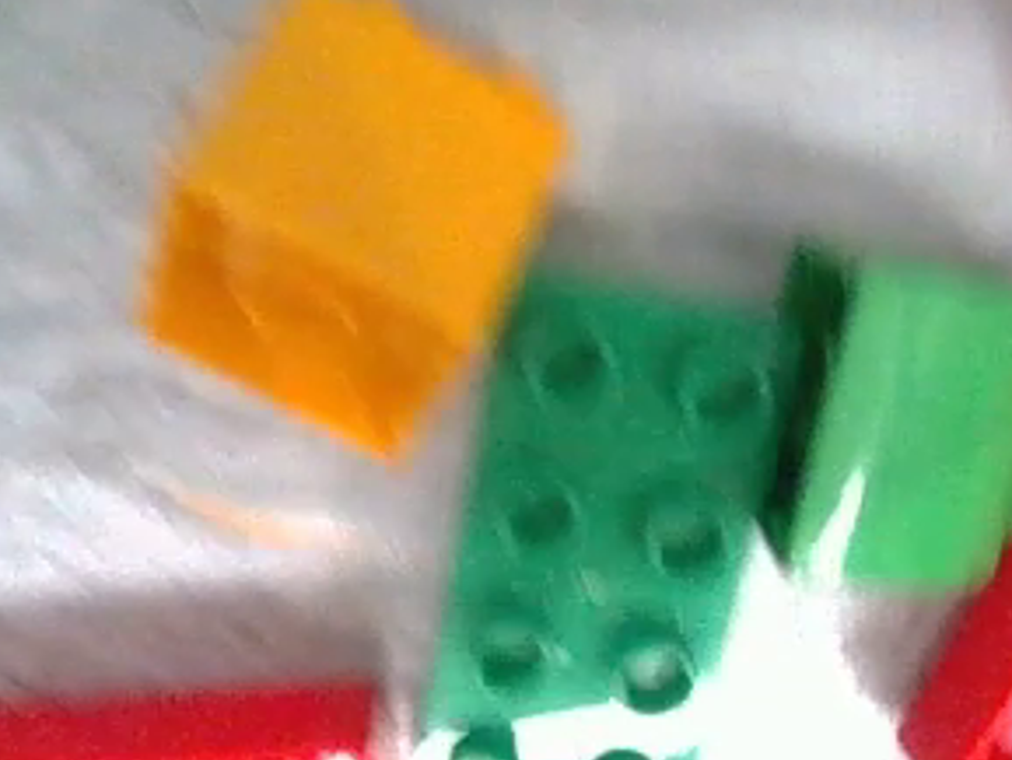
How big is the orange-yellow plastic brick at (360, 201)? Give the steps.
True size: about 4.0 cm
Edge pixels: (263, 392), (440, 46)
Size in the image = sqrt((440 - 263)^2 + (392 - 46)^2) = 389 px
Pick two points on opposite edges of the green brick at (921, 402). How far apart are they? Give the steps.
True size: about 3.2 cm
Edge pixels: (896, 584), (941, 268)
Size in the image = sqrt((941 - 896)^2 + (584 - 268)^2) = 319 px
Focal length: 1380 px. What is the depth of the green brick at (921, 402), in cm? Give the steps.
Distance from the camera = focal length * true size / size in the image = 1380 * 3.2 / 319 = 13.8 cm
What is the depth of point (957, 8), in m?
0.15
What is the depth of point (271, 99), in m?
0.13
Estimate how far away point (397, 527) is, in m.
0.16
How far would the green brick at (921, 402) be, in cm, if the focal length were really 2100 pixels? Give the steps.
Distance from the camera = focal length * true size / size in the image = 2100 * 3.2 / 319 = 21.1 cm
